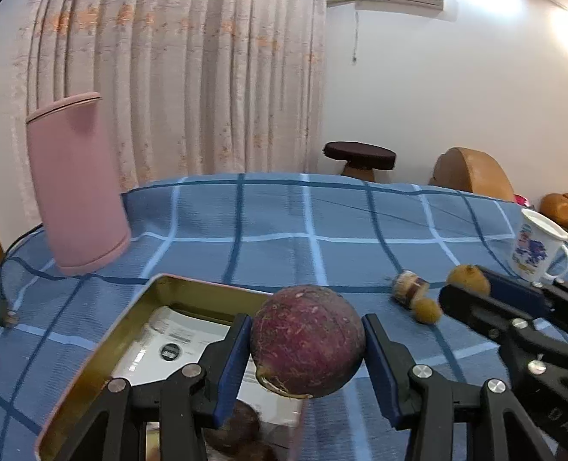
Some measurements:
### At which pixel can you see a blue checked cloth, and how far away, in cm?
(302, 223), 38.7 centimetres

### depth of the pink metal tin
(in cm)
21.6 centimetres

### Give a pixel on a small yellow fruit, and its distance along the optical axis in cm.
(427, 310), 22.1 centimetres

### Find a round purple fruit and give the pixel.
(308, 347)

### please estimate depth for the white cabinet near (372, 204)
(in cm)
white cabinet not visible

